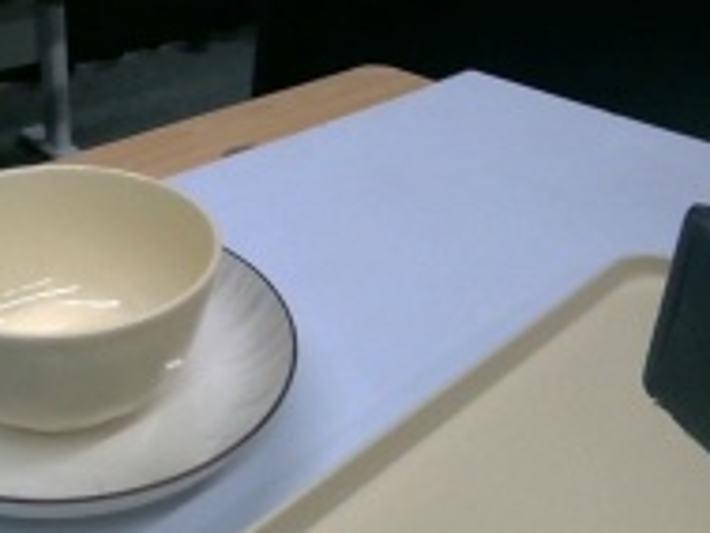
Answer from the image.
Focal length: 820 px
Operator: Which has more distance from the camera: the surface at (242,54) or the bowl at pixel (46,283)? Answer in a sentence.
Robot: For the bowl at pixel (46,283) versus the surface at (242,54), the deeper object is the surface at (242,54).
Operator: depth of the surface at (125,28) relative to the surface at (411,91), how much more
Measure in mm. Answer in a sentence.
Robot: In this image, the surface at (125,28) is behind the surface at (411,91) by roughly 1723 millimeters.
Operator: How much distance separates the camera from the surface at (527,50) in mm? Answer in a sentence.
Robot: The surface at (527,50) lies at roughly 1098 millimeters from the camera.
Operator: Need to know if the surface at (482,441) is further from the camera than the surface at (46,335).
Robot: Yes.
